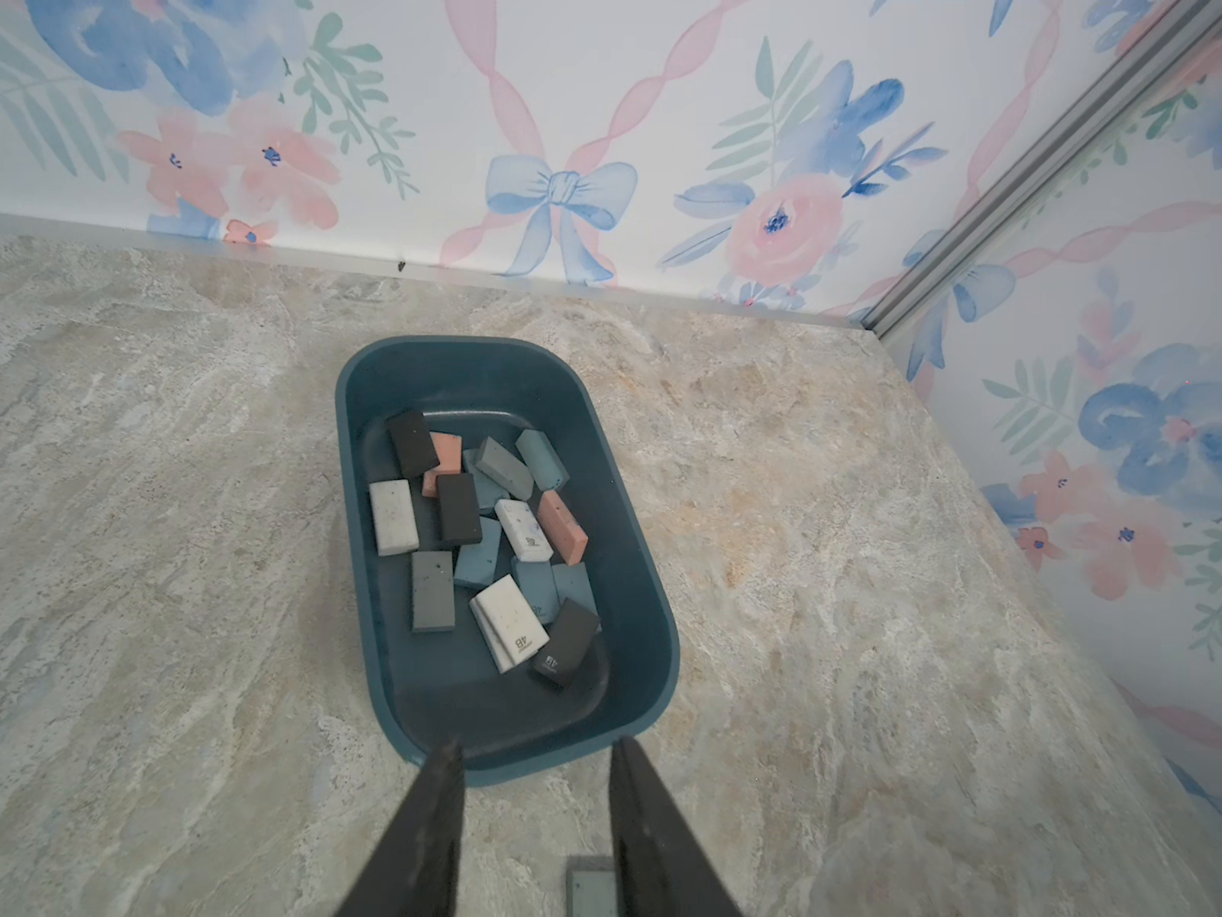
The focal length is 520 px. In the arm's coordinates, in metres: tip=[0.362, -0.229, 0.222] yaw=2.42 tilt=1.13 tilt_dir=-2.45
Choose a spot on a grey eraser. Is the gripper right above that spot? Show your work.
Grey eraser: pixel (430, 562)
Where the gripper would land: (411, 828)
Gap right in the picture ≈ -0.010 m, after correcting for the viewing angle (in raw pixels, the point is right of the landing spot)
Gap up in the picture ≈ 0.126 m
Picture right, in the arm's axes = (cos(yaw), sin(yaw)) = (cos(2.42), sin(2.42)) = (-0.751, 0.661)
Picture up, in the arm's axes = (-sin(yaw), cos(yaw)) = (-0.661, -0.751)
Move = gap right × picture right + gap up × picture up = -0.010 × (-0.751, 0.661) + 0.126 × (-0.661, -0.751) = (-0.076, -0.101) m
Goal = tip + move = (0.362, -0.229) + (-0.076, -0.101) = (0.286, -0.330) m
Length of the move = √((-0.076)² + (-0.101)²) = 0.126 m
Lined up (within 0.02 m)? 0.126 ≥ 0.02, so no
